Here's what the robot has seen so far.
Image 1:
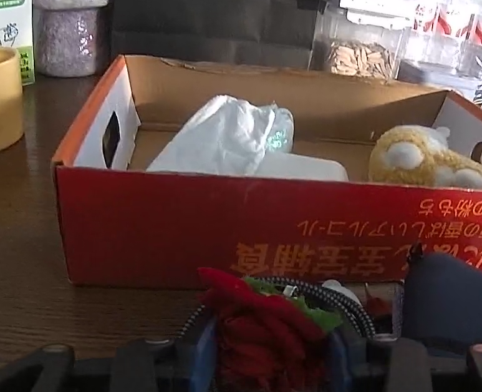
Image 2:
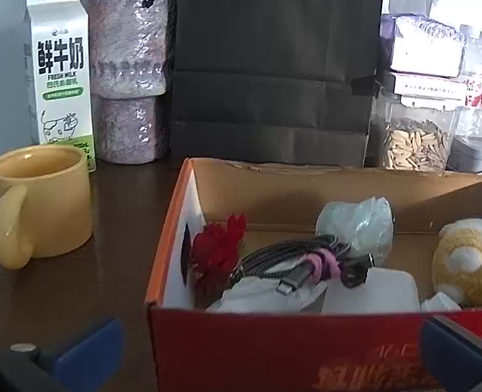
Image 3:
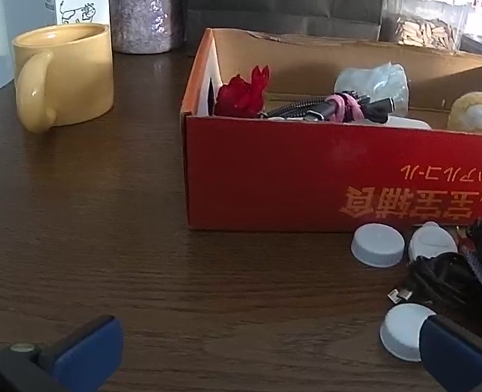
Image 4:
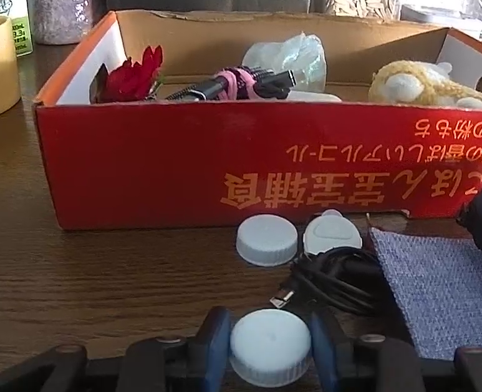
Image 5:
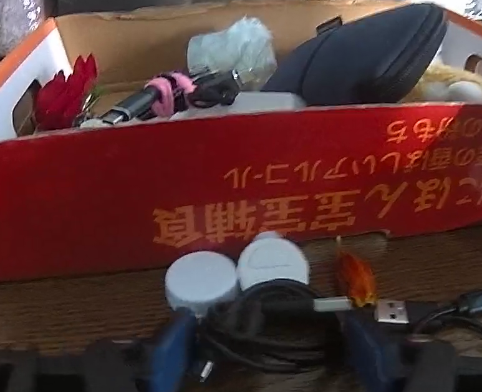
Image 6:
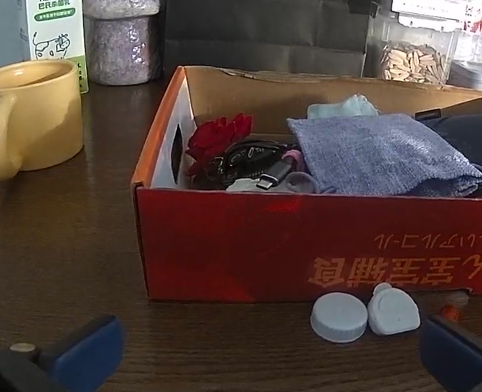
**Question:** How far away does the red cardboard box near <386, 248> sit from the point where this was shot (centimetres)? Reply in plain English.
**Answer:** Around 23.3 centimeters.

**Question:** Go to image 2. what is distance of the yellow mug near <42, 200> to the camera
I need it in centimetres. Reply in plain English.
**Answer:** Approximately 36.7 centimeters.

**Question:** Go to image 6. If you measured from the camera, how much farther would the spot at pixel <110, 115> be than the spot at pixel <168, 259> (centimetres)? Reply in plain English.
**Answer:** It's 27.1 centimeters farther away.

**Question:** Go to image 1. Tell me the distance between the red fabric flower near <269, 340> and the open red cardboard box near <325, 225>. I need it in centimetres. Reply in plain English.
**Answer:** About 10.7 centimeters.

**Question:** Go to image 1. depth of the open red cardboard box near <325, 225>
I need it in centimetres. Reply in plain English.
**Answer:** It's 23.0 centimeters away.

